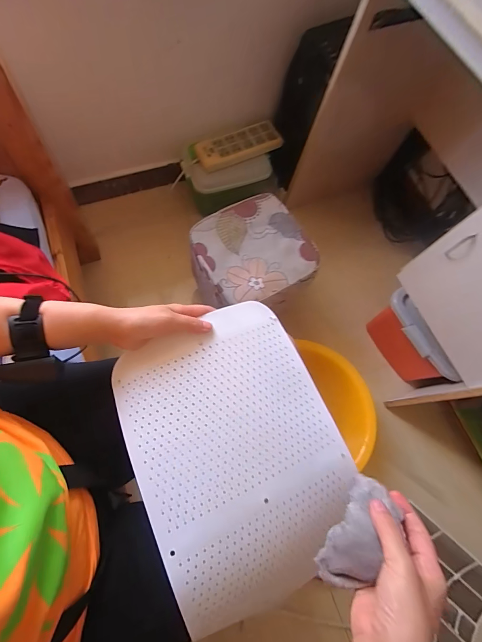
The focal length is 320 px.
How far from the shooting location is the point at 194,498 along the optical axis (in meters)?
0.37

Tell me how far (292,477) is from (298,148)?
95.2 cm

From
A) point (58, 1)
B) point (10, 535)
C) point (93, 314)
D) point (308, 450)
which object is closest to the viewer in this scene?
point (10, 535)

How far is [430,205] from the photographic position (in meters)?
1.06

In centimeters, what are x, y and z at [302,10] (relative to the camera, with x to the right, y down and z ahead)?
(14.6, -78.2, 84.5)

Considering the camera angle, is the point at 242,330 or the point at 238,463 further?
the point at 242,330

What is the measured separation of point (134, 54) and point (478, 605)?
5.150ft

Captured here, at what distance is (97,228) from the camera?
3.520ft

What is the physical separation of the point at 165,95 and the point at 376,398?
110.8 cm

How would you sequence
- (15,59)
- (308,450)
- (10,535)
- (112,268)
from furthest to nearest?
(112,268) → (15,59) → (308,450) → (10,535)

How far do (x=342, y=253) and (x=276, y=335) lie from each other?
84.8 cm

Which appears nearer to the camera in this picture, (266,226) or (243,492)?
(243,492)

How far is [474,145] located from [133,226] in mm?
1054

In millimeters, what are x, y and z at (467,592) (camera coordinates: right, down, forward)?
(549, 673, 862)

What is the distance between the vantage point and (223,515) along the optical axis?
37.6cm

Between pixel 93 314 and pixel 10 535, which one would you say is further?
pixel 93 314

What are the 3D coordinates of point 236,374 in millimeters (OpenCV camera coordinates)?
(-10, 73, 433)

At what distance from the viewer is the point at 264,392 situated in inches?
17.25

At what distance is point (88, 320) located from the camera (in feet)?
1.24

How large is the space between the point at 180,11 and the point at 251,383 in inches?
31.63

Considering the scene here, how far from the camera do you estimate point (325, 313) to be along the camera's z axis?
1.26m

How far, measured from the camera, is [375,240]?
118.0 cm

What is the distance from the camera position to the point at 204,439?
397mm
